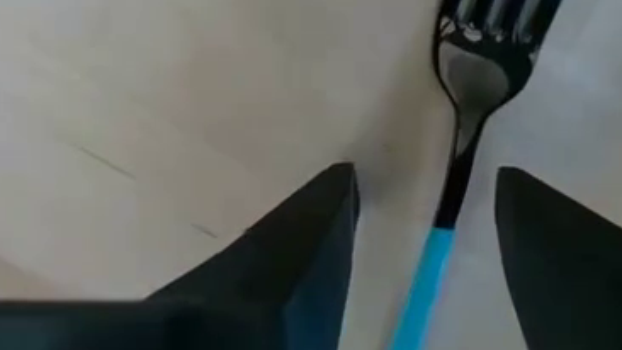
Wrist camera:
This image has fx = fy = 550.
<question>If detections are sorted by top-left-origin y in descending order, which comes first, the fork at <491, 12> or the blue handle at <417, 304>?
[A] the blue handle
[B] the fork</question>
<answer>[A]</answer>
<question>Sorting the fork at <491, 12> and the blue handle at <417, 304> by pixel row counted from the top, largest first, which ends up first in the list: the fork at <491, 12> or the blue handle at <417, 304>?
[A] the blue handle
[B] the fork</question>
<answer>[A]</answer>
